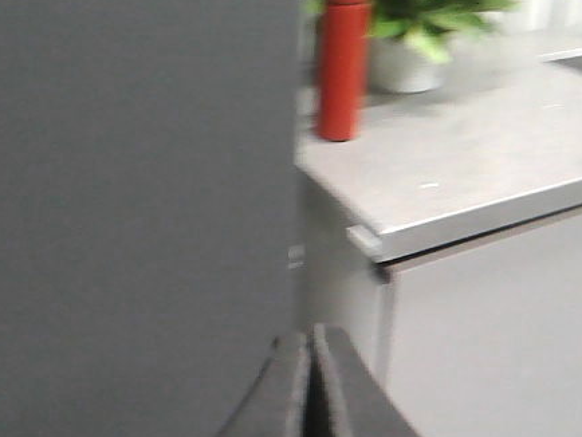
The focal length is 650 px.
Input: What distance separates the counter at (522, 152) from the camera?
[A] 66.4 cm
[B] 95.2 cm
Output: [B]
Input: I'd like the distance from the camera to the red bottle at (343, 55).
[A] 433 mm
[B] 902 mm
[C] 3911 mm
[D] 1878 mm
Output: [B]
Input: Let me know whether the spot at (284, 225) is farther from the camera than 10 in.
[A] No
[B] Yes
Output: [B]
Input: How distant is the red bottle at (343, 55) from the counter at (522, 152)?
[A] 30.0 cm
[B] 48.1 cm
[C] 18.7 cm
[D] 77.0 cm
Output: [A]
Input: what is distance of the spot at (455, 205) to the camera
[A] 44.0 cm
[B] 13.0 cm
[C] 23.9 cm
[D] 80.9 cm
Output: [D]
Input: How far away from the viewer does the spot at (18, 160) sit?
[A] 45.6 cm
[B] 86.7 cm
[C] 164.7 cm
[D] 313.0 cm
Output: [A]
